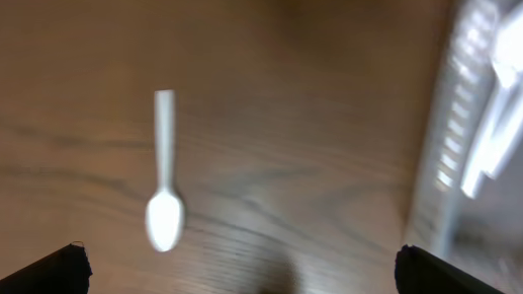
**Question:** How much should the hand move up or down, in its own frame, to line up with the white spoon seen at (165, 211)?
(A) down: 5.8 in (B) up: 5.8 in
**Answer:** (A)

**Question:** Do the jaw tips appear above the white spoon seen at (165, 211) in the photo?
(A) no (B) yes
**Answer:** (A)

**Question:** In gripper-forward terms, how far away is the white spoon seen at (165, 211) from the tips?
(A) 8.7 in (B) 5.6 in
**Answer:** (A)

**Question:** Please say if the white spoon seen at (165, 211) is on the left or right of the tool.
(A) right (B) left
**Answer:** (B)

